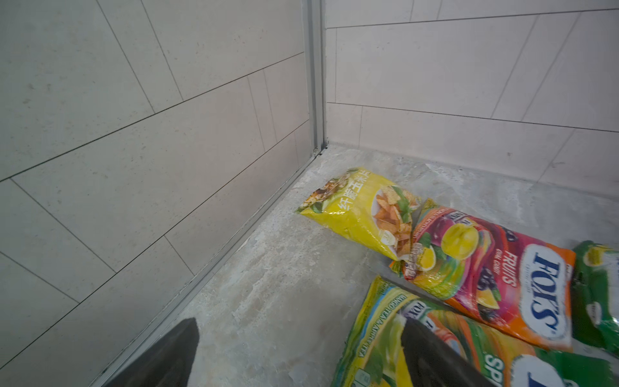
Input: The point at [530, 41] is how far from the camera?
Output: 30.4 centimetres
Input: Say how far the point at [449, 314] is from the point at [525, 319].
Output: 6.3 centimetres
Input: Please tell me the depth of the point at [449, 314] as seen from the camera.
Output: 18.5 centimetres
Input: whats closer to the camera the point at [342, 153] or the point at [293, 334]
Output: The point at [293, 334]
